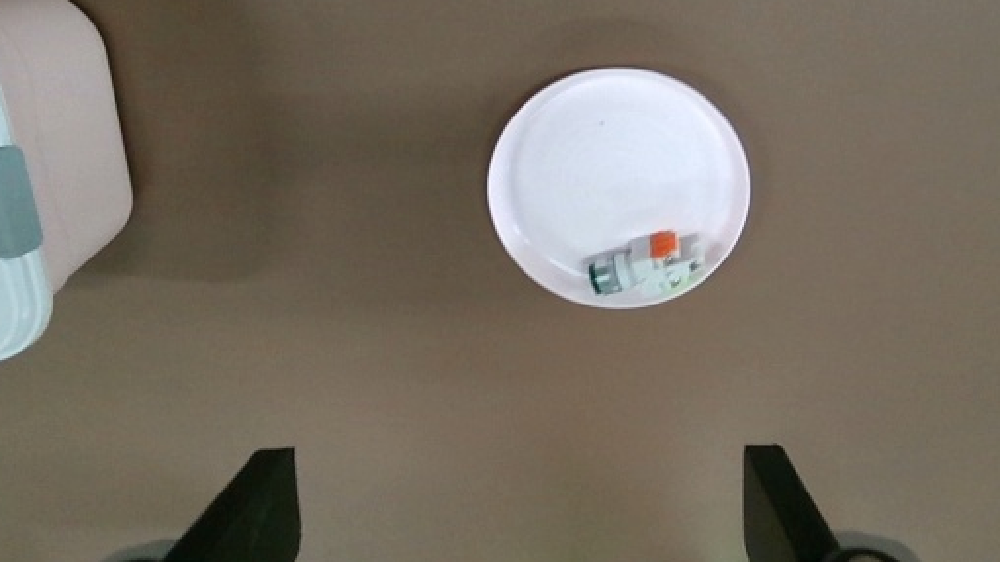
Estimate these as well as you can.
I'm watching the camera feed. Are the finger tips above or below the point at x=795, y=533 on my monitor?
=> In the image, the finger tips are above the point at x=795, y=533.
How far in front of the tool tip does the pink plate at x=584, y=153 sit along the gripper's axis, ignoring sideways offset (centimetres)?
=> Looks like 38.5 centimeters.
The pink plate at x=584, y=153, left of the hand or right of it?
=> Right!
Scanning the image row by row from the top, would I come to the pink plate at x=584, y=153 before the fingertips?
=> Yes.
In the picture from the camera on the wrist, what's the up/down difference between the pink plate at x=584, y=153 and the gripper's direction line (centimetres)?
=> Estimate: 3.8 centimeters up.
